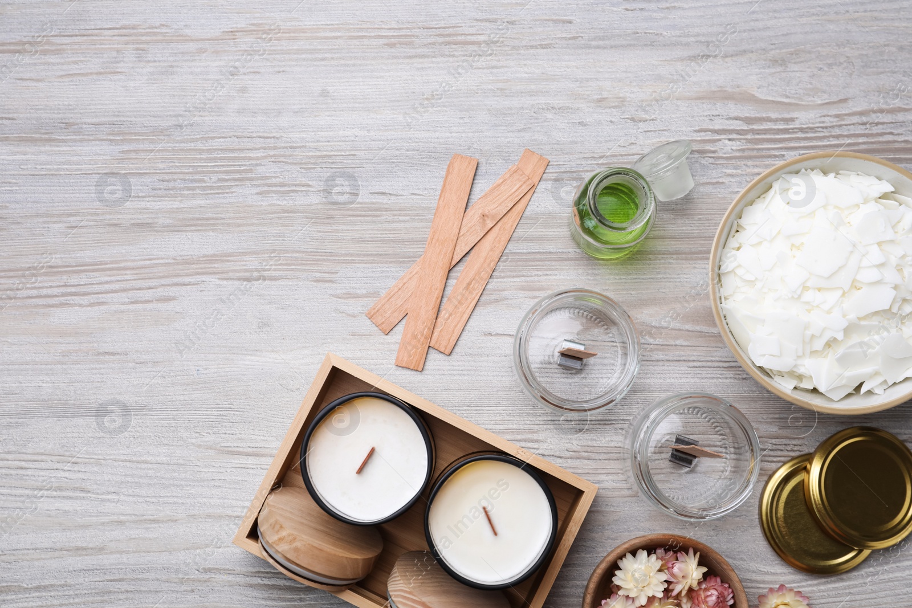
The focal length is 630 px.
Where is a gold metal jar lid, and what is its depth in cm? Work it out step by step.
Location: (801, 525)
Edges: (770, 476), (832, 574)
Size in pixels = √((832 - 770)² + (574 - 476)²) = 116 px
Actual size ≈ 6.9 cm
Distance = focal length · actual size / size in pixels = 630 · 6.9 / 116 = 37.5 cm
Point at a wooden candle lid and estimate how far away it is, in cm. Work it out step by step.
Location: (314, 542)
Edges: (260, 512), (369, 571)
Size in pixels = √((369 - 260)² + (571 - 512)²) = 124 px
Actual size ≈ 6.6 cm
Distance = focal length · actual size / size in pixels = 630 · 6.6 / 124 = 33.5 cm
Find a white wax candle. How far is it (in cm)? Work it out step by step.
Location: (378, 469)
Edges: (346, 517), (387, 401)
Size in pixels = √((387 - 346)² + (517 - 401)²) = 123 px
Actual size ≈ 6.7 cm
Distance = focal length · actual size / size in pixels = 630 · 6.7 / 123 = 34.3 cm
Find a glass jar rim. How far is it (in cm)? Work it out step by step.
Location: (643, 453)
Edges: (631, 423), (752, 489)
Size in pixels = √((752 - 631)² + (489 - 423)²) = 138 px
Actual size ≈ 8.1 cm
Distance = focal length · actual size / size in pixels = 630 · 8.1 / 138 = 37.0 cm
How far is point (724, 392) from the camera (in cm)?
38.6
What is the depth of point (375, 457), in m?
0.35
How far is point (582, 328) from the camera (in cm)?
38.6
